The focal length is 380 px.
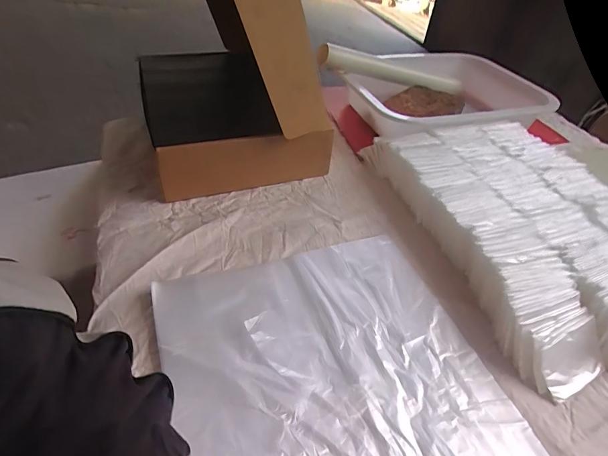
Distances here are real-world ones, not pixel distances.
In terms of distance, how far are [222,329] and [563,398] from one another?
35.2cm

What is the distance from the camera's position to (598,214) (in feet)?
1.644

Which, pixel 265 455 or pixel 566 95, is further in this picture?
pixel 566 95

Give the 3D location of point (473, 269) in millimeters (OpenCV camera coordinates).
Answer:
(204, 50, 458)

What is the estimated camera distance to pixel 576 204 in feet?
1.678

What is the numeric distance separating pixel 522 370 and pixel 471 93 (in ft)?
2.084

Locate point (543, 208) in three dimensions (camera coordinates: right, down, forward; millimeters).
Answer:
(315, -26, 501)

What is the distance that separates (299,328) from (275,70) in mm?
304

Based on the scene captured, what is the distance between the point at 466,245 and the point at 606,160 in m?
0.496

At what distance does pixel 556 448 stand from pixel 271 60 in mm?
490

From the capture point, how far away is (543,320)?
0.390 m

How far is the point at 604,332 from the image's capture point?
40.2 cm

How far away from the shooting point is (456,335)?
415 millimetres

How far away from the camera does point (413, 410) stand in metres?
0.356

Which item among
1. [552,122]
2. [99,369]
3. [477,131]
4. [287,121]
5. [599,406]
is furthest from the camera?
[552,122]

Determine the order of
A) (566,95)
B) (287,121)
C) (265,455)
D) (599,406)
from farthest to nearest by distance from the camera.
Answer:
1. (566,95)
2. (287,121)
3. (599,406)
4. (265,455)

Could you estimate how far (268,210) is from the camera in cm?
53.6

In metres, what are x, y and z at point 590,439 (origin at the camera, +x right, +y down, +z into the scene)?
(0.268, 0.198, 0.357)

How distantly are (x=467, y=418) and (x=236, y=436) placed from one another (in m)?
0.210

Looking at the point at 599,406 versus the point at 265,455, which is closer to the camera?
the point at 265,455

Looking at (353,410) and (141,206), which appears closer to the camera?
(353,410)

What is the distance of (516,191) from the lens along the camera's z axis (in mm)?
521

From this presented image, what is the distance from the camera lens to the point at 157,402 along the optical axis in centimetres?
25.8
